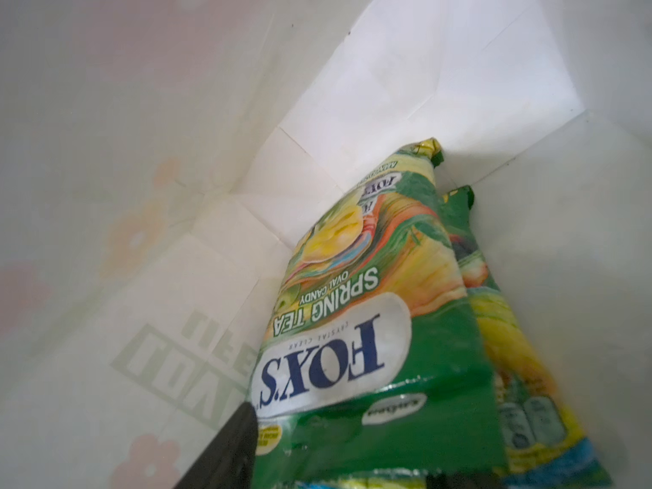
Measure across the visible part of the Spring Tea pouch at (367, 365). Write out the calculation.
Real span: about 13.8 cm
Edge pixels: (351, 189), (378, 469)
Span in the image = sqrt((378 - 351)^2 + (469 - 189)^2) = 281 px
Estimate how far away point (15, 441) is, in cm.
10.9
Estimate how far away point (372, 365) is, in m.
0.108
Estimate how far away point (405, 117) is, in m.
0.170
